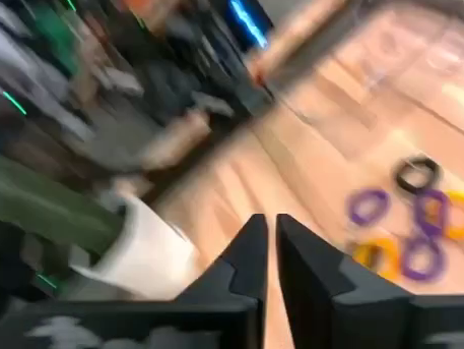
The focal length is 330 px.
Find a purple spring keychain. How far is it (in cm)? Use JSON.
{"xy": [370, 193], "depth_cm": 44.0}
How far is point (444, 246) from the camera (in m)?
0.357
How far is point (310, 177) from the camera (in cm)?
51.3
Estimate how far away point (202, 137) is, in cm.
72.4
